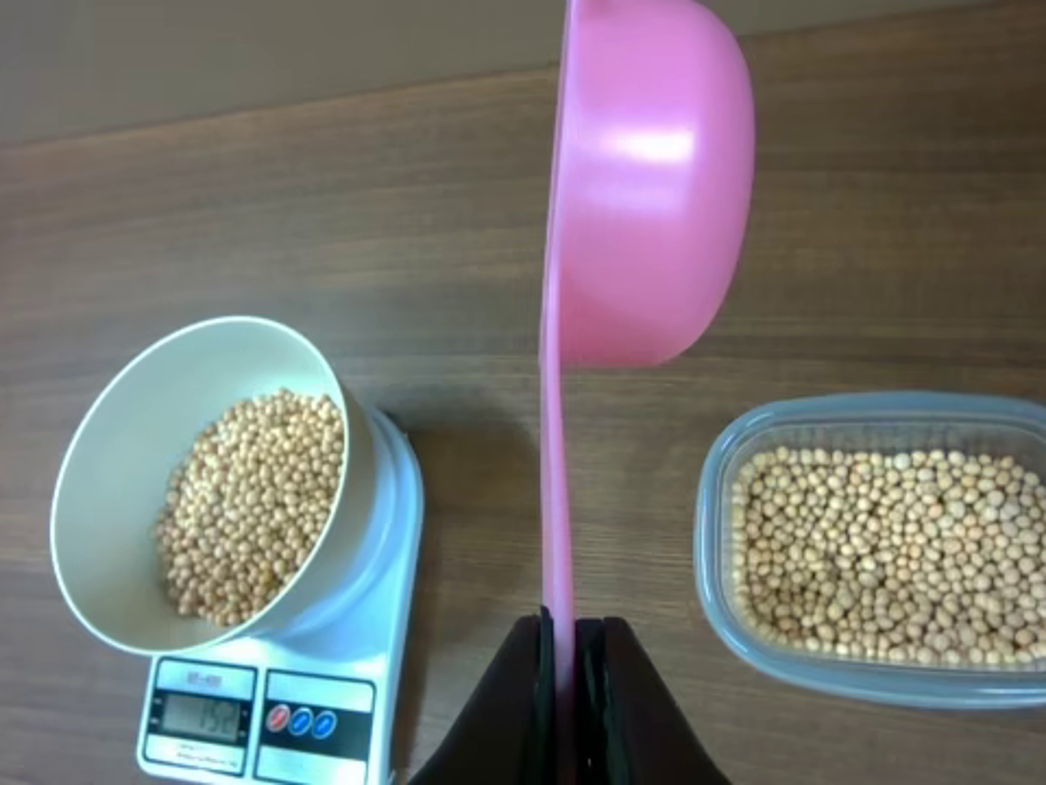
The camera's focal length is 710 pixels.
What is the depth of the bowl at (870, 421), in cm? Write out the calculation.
True size ≈ 12.1 cm
Edge pixels: (919, 393), (919, 705)
Size in the image = 705 − 393 = 312 px
Depth = focal length × true size ÷ size in the image = 710 × 12.1 ÷ 312 = 27.5 cm
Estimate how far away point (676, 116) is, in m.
0.110
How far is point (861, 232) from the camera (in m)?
0.407
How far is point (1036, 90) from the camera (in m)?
0.411
